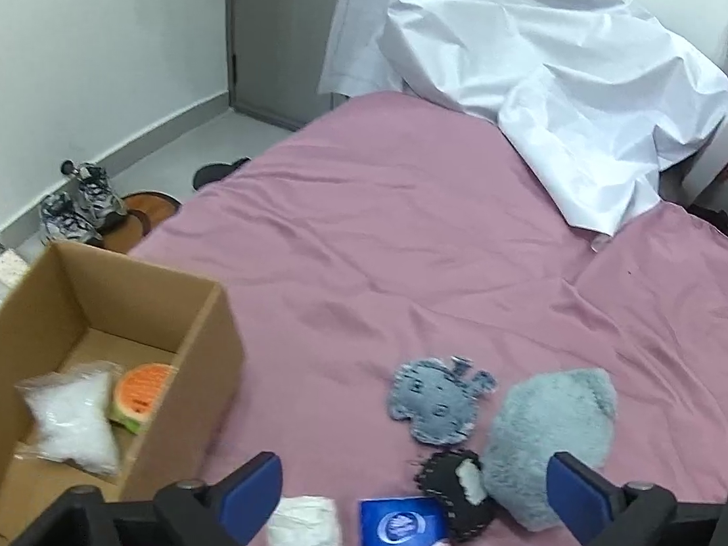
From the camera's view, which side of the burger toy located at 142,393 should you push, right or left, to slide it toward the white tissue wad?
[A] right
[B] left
B
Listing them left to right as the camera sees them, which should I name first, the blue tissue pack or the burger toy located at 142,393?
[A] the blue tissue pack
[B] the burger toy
B
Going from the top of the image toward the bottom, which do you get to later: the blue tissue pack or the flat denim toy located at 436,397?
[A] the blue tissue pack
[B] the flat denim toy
A
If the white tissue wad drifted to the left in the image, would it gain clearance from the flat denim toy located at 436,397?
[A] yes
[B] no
A
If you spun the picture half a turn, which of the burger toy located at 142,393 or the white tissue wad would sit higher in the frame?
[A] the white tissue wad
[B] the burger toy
A
